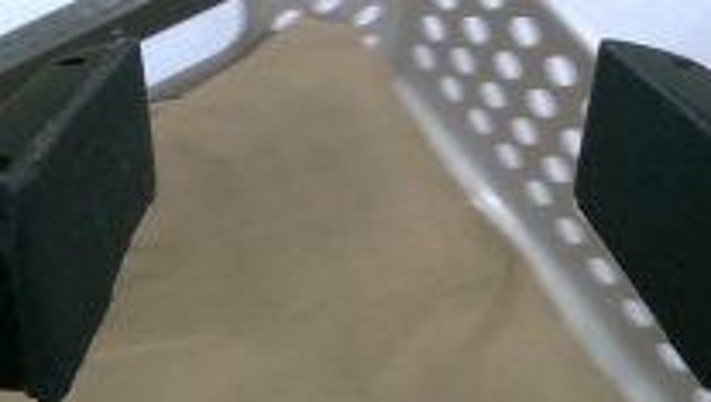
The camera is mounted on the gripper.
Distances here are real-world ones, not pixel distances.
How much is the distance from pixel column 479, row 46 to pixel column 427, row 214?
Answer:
0.054m
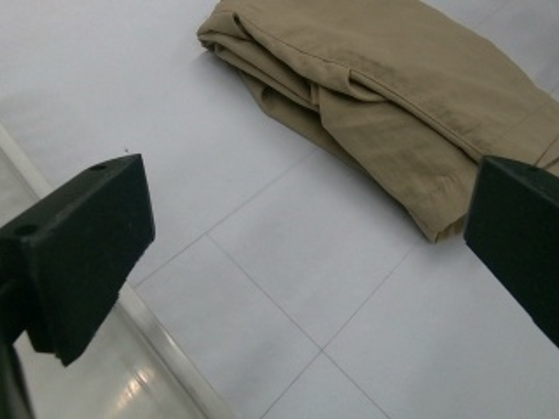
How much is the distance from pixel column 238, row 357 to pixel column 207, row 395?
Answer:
0.083m
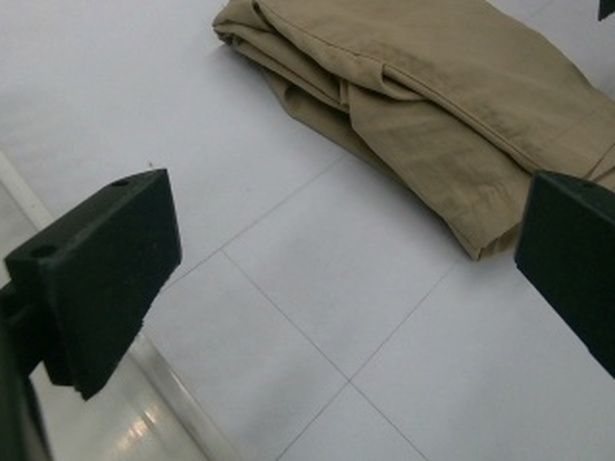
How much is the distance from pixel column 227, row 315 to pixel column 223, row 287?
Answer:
0.015m
